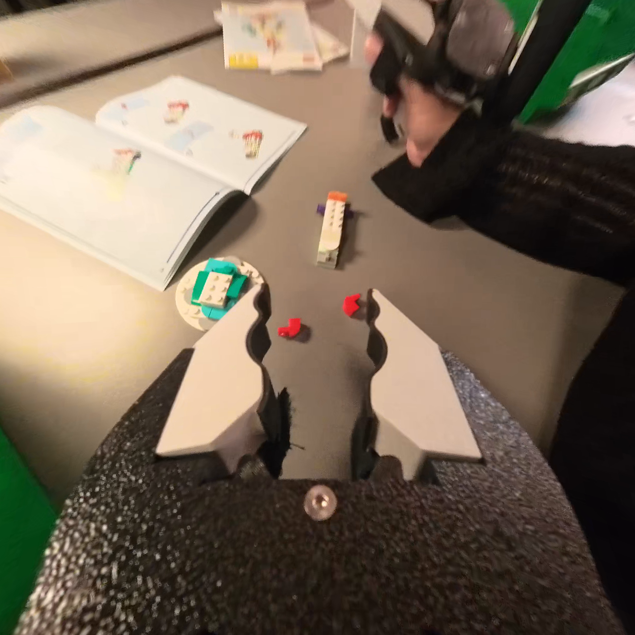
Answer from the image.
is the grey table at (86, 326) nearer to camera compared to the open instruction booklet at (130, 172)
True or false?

True

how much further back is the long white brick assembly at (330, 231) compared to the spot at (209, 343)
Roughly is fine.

About 0.13 meters

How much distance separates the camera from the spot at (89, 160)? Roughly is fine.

About 0.21 meters

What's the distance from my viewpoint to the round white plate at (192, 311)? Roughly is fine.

About 0.19 meters

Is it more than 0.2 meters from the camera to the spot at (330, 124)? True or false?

True

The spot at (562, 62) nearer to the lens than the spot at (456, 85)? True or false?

False

